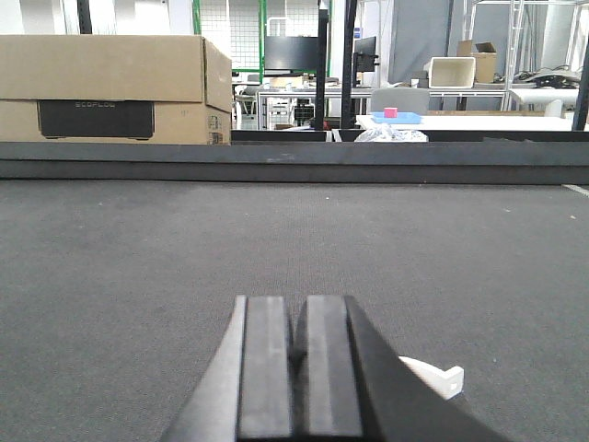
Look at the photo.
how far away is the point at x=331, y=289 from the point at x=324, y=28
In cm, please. 143.5 cm
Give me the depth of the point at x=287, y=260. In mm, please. 578 mm
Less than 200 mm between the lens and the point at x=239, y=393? yes
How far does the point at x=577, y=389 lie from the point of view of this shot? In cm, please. 35.1 cm
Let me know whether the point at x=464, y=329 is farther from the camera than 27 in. no
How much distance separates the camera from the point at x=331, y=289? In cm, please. 50.5 cm
